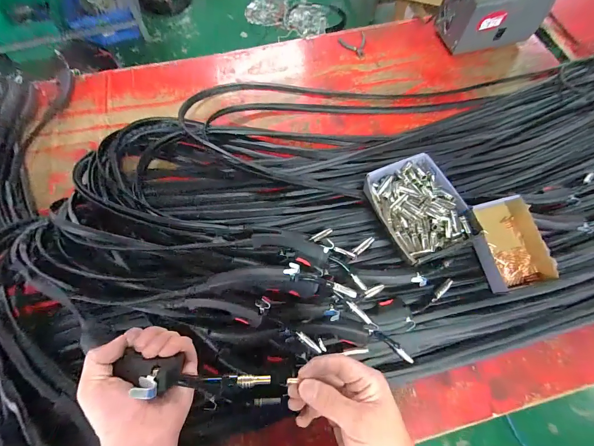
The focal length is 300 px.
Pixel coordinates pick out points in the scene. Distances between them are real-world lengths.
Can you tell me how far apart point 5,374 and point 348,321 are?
2.214ft

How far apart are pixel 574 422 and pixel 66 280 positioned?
201.2 centimetres

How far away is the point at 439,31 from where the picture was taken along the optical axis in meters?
1.070

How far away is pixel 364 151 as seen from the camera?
0.863 m

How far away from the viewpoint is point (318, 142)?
0.912m

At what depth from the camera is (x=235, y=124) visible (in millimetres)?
917

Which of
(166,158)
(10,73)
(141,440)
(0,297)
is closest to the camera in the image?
(141,440)

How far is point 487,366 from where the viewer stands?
2.176ft

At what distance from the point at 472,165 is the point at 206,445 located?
0.950 metres

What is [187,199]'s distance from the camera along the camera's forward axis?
2.608 feet

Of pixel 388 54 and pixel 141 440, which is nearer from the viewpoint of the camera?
pixel 141 440

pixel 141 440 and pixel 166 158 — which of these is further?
pixel 166 158

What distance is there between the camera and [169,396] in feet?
1.000

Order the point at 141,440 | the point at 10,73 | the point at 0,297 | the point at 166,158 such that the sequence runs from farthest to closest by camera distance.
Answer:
the point at 10,73, the point at 166,158, the point at 0,297, the point at 141,440

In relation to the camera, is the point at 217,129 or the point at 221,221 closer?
the point at 221,221

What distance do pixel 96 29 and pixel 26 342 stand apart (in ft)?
7.637

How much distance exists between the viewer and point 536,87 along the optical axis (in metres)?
0.984

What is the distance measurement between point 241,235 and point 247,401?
0.347 metres

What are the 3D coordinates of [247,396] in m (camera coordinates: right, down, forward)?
(-0.104, 0.365, 0.636)

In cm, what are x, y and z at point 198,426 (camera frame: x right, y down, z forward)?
(-20.1, 41.8, 61.8)

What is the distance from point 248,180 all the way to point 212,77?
1.451 feet

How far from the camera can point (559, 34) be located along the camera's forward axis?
1145mm

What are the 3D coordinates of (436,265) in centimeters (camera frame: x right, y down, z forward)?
(31.2, 9.4, 67.3)
